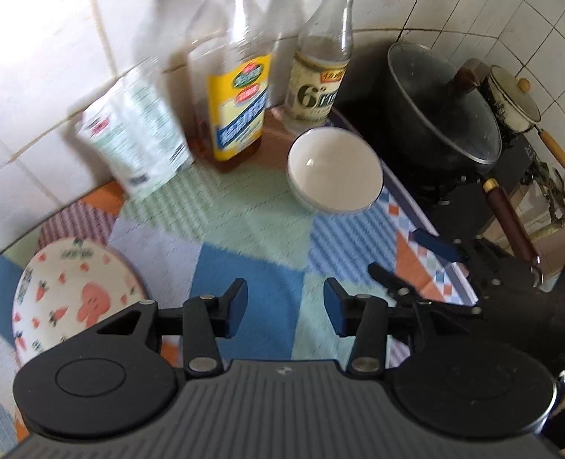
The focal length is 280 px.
distance between the spot at pixel x=214, y=18 and the carrot-print plate located at x=75, y=291 = 31.5 centimeters
depth reading for the patchwork mat located at x=242, y=228 = 32.7 centimeters
the carrot-print plate located at x=75, y=291 depth from viewpoint = 24.6 centimeters
the spot at pixel x=320, y=221 depth from viewpoint = 34.5 centimeters
direct distance the patchwork mat located at x=242, y=228–the spot at pixel x=303, y=174 = 9.7 centimeters
